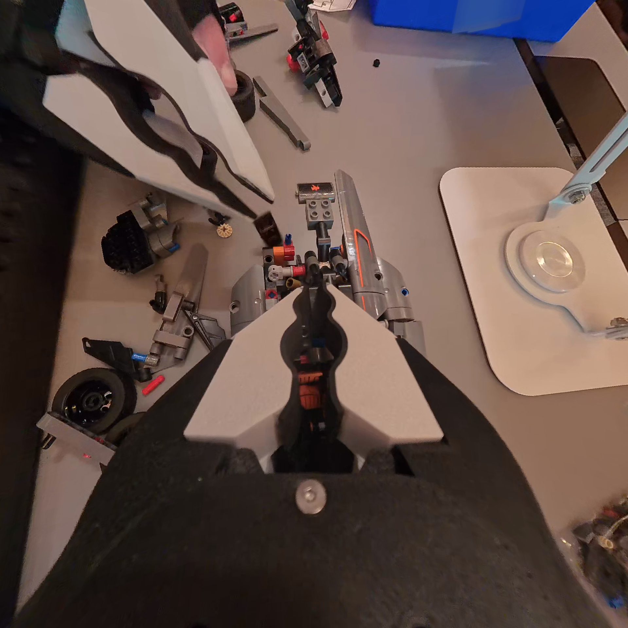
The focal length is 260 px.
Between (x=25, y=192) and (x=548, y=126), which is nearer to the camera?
(x=25, y=192)

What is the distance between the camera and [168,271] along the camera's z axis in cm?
21.3

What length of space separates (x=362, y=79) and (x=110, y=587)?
0.414m

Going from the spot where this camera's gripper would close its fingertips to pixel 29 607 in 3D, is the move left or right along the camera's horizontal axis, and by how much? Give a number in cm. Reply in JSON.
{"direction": "left", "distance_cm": 4.4}

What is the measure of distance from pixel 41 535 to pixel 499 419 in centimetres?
31.3

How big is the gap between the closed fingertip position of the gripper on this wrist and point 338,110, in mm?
245

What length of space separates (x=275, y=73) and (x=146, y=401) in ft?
1.150

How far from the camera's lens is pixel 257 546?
43 mm

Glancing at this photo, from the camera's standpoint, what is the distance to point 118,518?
0.049m

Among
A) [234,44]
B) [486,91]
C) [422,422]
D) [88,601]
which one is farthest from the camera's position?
[486,91]

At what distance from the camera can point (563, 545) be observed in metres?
0.183

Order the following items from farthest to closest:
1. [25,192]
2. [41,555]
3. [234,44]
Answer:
[234,44] → [25,192] → [41,555]

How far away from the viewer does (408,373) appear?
0.081m

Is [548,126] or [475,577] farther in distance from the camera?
[548,126]

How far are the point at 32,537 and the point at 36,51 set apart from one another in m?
0.250

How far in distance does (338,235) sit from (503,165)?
0.209m

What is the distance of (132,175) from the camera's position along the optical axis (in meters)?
0.140

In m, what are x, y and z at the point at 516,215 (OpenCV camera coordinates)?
(0.202, -0.098, 0.262)

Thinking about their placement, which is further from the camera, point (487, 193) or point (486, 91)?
point (486, 91)

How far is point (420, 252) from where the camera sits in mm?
243

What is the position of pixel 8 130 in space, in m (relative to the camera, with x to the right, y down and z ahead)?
(-0.242, -0.145, 0.208)

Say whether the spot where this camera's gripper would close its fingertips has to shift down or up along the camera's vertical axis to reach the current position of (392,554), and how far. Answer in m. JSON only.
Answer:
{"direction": "down", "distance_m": 0.054}

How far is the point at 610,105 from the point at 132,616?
587 mm

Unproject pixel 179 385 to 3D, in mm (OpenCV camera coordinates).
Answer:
(-39, 21, 76)

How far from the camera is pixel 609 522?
0.614 feet

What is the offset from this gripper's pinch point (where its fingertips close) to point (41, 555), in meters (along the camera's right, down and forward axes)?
(-0.159, 0.155, 0.001)

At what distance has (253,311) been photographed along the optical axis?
0.532 ft
